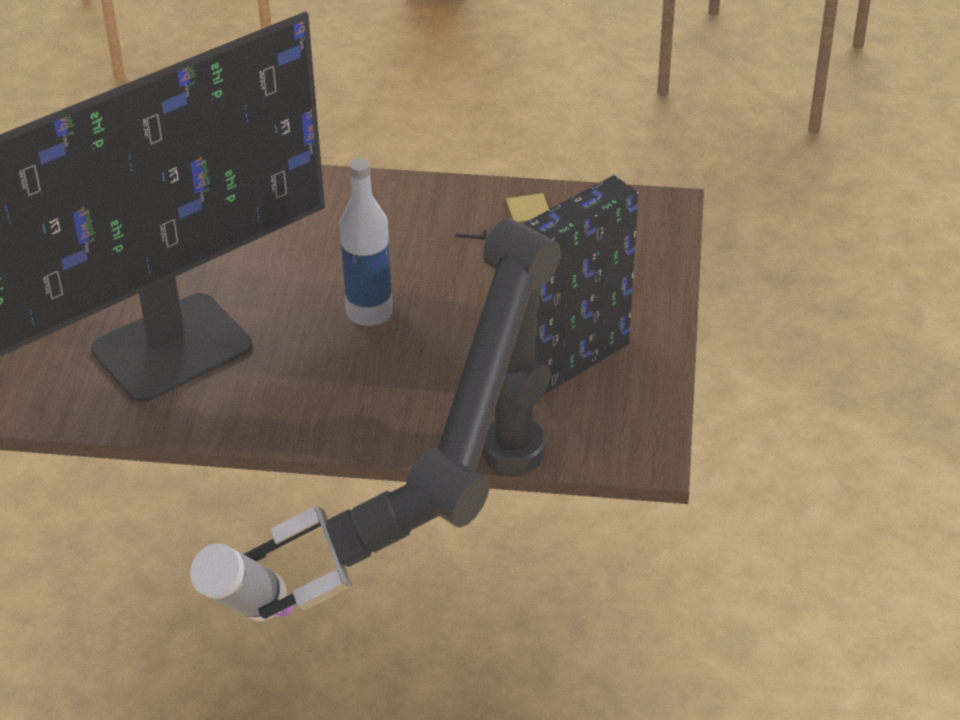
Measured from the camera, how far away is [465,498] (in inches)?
94.07

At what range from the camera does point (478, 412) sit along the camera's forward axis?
245.8cm

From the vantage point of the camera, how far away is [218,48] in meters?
2.763

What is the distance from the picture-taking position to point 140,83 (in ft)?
8.890

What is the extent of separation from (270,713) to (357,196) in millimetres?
967

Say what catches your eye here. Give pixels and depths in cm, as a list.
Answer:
- monitor [158, 202]: 285.8 cm
- tile [526, 207]: 329.5 cm

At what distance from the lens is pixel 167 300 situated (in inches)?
118.10

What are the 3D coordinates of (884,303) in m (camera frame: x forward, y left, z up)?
(4.075, -0.865, 0.121)

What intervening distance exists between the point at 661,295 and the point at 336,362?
0.549 m

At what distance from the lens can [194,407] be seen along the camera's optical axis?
296.2 centimetres

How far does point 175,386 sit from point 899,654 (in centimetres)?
138.2

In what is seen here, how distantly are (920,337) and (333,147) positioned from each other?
1.435m

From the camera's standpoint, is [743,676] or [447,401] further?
[743,676]

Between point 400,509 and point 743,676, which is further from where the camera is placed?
point 743,676

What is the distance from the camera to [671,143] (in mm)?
4486

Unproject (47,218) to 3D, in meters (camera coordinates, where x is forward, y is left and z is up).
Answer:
(2.745, 0.623, 0.204)

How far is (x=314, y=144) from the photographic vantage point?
2.988 m

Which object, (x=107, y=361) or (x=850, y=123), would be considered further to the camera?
(x=850, y=123)
